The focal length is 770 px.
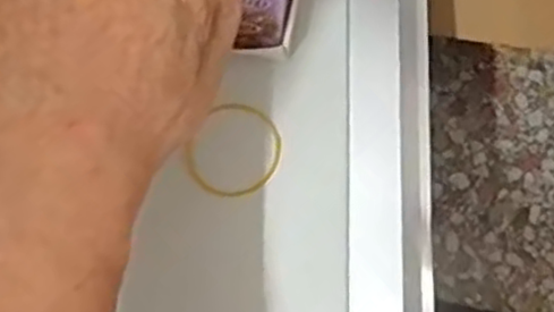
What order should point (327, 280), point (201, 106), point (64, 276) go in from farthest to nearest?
point (327, 280)
point (201, 106)
point (64, 276)

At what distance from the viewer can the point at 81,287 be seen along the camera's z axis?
0.217 m

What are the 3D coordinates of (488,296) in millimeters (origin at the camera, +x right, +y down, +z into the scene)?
(273, 180, 991)

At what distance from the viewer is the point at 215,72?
0.251 meters

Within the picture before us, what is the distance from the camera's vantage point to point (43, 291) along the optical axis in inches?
8.35

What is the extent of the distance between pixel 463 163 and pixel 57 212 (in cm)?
84.8

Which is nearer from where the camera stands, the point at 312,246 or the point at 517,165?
the point at 312,246

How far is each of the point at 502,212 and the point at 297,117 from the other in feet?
2.315

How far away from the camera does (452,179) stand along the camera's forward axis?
3.322ft

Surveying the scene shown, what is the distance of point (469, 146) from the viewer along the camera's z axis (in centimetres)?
100.9

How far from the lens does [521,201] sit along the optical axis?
99.3 centimetres

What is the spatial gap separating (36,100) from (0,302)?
58mm

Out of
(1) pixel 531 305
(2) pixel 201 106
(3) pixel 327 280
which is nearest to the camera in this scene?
(2) pixel 201 106

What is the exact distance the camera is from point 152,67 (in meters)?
0.235

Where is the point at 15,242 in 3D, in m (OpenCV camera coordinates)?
(-0.071, 0.023, 0.217)

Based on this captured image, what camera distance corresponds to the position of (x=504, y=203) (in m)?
0.991

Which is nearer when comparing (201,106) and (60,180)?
(60,180)

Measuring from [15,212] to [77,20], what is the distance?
0.060 m

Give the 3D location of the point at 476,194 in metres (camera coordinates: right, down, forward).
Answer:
(0.261, 0.050, 0.999)

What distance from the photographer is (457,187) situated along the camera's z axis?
100.7cm

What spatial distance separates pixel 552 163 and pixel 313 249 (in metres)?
0.747

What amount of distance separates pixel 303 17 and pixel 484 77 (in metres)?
0.721

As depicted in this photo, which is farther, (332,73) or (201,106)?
(332,73)
